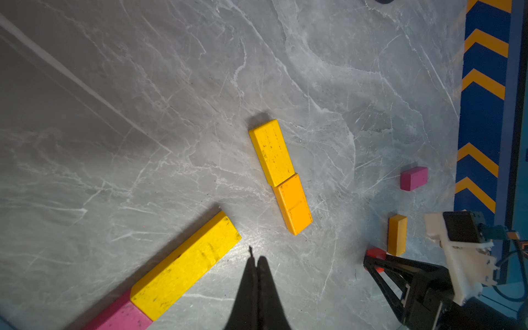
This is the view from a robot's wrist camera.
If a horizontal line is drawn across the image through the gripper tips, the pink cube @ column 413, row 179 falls above it.
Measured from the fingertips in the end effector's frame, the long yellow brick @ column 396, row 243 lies 9.4 inches to the right, 6.8 inches down and 6.4 inches forward.
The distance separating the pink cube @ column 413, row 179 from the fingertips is 14.0 inches.
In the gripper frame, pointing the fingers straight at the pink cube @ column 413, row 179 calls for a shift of 10.7 inches to the right and 3.3 inches down.
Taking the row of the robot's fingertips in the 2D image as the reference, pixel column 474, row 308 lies below it.
